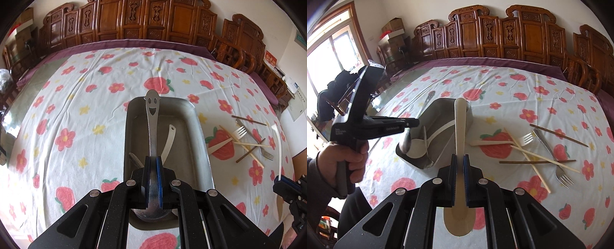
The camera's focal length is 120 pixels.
Input: How far away does the cream plastic spoon at x=459, y=122 sit from the point where this was shot?
(A) 7.9 inches
(B) 5.0 inches
Output: B
Input: The steel fork at x=550, y=153 is less than 15 inches from camera, true?
(A) Yes
(B) No
Output: A
Input: Camera-to-cream fork at x=501, y=141 range?
(A) 10.5 inches
(B) 5.6 inches
Output: A
Input: Looking at this photo, is pixel x=515, y=85 farther from the camera than pixel x=468, y=70?
(A) No
(B) Yes
Output: A
